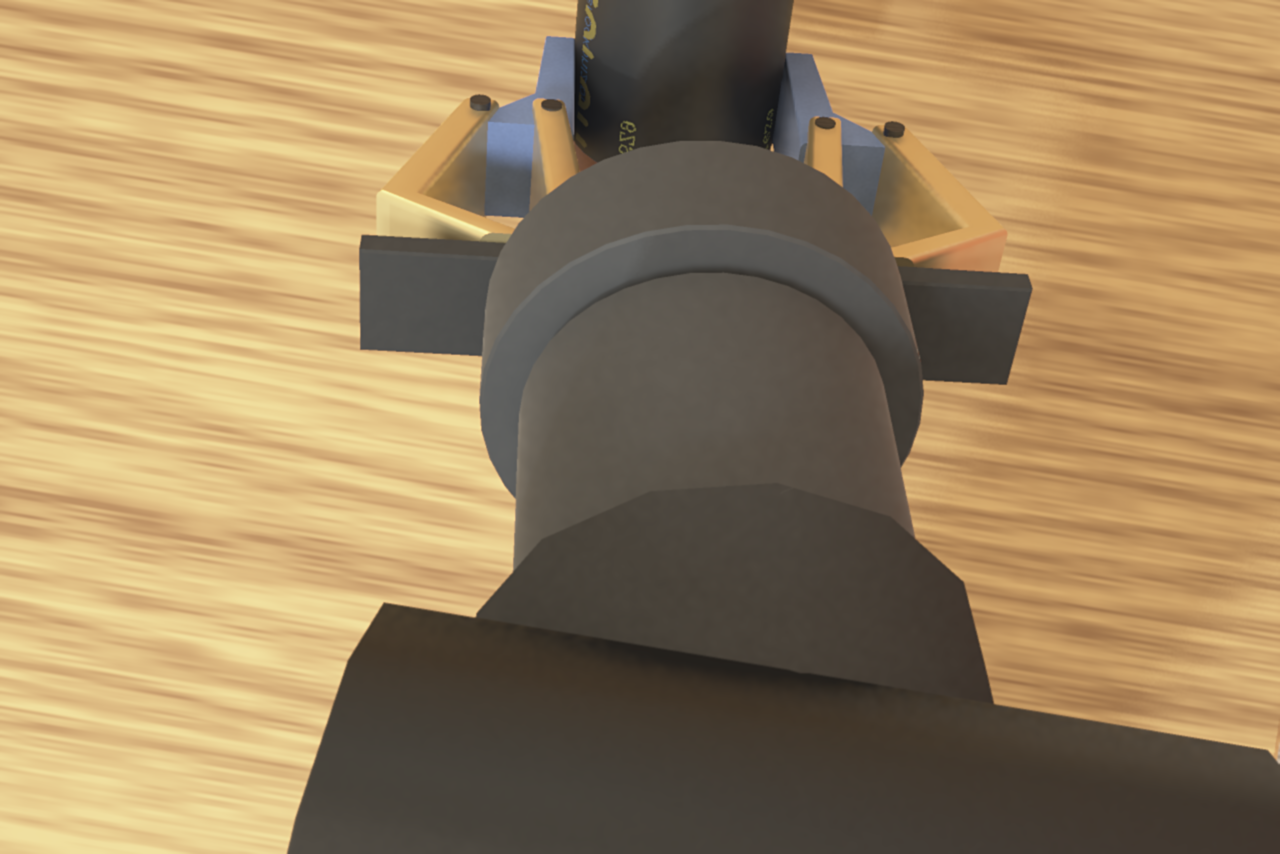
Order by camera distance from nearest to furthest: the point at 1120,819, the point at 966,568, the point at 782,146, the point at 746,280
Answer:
the point at 1120,819
the point at 746,280
the point at 782,146
the point at 966,568

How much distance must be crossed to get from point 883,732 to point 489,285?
0.16 meters

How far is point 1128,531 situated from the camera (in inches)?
23.54

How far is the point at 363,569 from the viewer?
1.961ft

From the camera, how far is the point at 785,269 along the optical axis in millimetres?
316

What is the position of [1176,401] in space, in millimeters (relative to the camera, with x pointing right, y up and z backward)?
(175, 8, -600)

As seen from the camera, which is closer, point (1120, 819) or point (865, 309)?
point (1120, 819)

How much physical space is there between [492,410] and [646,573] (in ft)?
0.30

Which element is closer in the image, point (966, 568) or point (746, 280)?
point (746, 280)

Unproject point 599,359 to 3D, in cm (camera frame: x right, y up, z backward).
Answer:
(-0.7, 1.1, -30.3)

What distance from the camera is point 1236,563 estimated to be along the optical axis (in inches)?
23.52

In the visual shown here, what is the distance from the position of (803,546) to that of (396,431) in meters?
0.36

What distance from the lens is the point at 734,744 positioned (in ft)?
0.68

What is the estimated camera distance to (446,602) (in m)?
0.60

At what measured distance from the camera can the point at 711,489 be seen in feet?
0.85

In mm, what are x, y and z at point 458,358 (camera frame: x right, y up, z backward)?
(-59, 22, -600)

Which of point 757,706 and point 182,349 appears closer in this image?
point 757,706

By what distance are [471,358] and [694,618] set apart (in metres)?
0.37

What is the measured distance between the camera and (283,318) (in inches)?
23.66

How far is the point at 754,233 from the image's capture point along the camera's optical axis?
1.021ft

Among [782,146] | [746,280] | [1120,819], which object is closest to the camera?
[1120,819]

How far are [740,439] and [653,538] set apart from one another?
32mm

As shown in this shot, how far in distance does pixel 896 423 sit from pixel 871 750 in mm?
136
